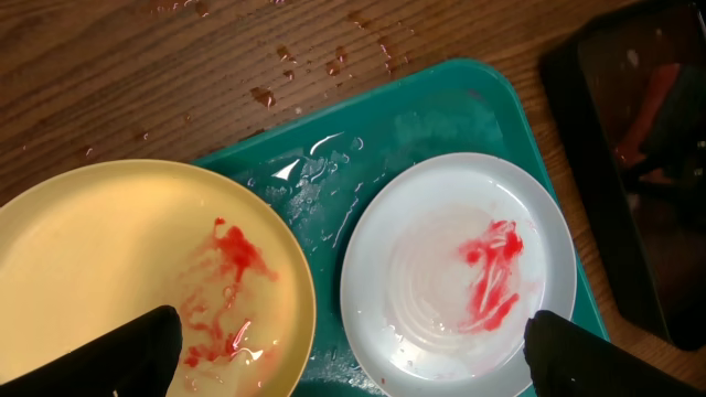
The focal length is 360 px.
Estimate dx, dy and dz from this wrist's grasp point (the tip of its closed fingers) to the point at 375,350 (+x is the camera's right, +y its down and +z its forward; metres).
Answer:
(0.016, 0.072, 0.157)

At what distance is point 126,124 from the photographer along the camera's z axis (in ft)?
0.735

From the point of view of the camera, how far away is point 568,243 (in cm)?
27.3

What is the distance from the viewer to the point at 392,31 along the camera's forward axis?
0.265 meters

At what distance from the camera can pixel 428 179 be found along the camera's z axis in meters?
0.258

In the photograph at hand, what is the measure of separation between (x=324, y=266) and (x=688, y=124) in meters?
0.355

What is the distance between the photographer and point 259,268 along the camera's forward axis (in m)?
0.229

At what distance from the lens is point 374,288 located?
0.833 feet

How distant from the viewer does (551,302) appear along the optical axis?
283 millimetres

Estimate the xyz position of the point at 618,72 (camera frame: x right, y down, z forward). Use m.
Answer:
(0.227, -0.110, 0.305)

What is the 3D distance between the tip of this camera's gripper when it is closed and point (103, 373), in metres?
0.054

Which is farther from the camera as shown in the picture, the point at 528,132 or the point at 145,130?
the point at 528,132

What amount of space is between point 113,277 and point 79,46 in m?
0.143

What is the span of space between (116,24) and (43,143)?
8.6 cm

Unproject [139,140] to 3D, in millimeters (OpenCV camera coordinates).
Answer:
(-136, -38, 226)

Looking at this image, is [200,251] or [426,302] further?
[426,302]

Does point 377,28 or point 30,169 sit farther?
point 377,28

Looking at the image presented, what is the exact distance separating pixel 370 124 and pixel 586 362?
0.207 metres

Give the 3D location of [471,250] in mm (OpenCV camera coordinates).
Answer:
(89, 39, 272)

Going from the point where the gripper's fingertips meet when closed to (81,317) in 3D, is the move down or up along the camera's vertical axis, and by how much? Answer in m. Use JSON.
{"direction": "down", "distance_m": 0.034}

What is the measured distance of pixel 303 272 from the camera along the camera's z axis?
22.2 centimetres

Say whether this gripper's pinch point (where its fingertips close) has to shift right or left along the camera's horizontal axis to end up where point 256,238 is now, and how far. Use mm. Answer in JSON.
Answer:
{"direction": "left", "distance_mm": 61}

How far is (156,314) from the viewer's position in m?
0.085

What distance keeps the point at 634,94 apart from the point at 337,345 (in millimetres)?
328

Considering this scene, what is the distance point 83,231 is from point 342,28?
209 mm
